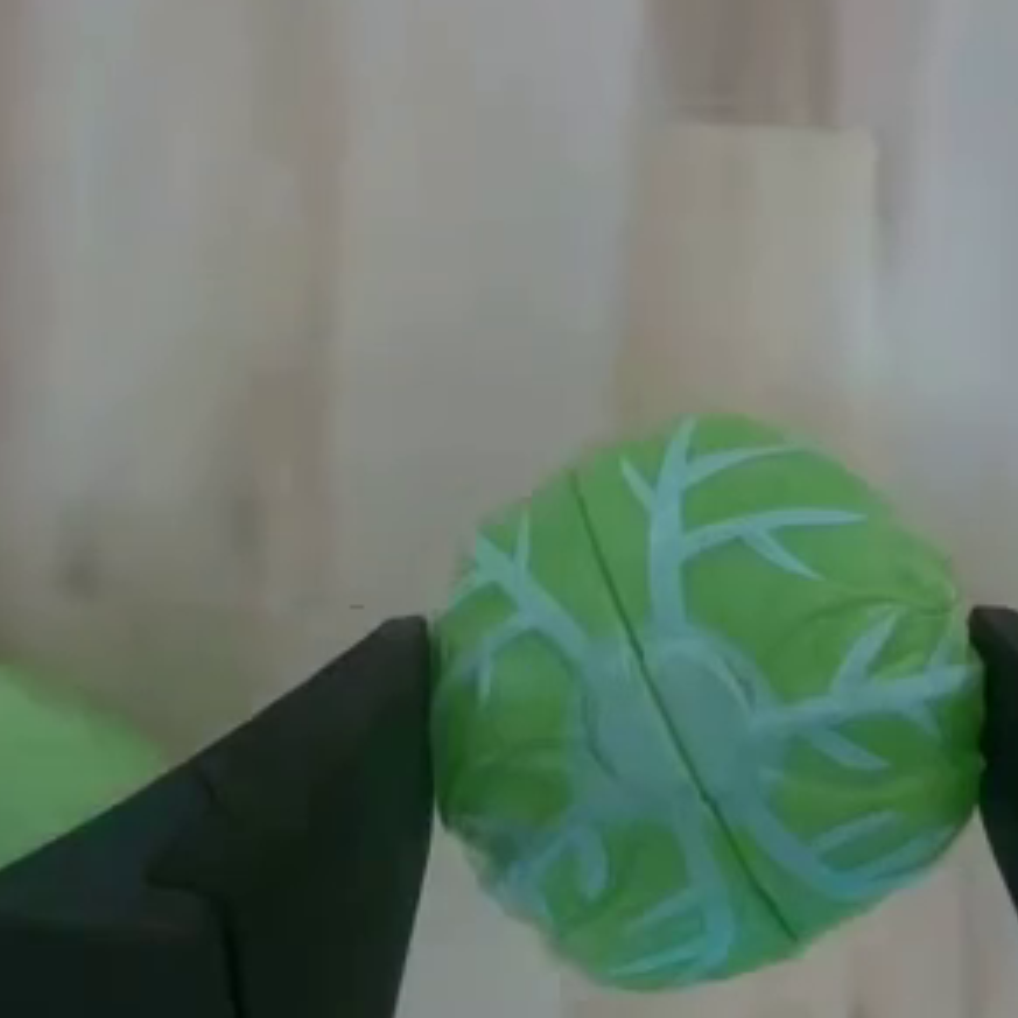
- right or left: to end up in the horizontal centre of the frame, which way does the round green cabbage move?
= left
- Would a 100 millimetres gap between the fingers be wide enough for the round green cabbage?
= Yes.
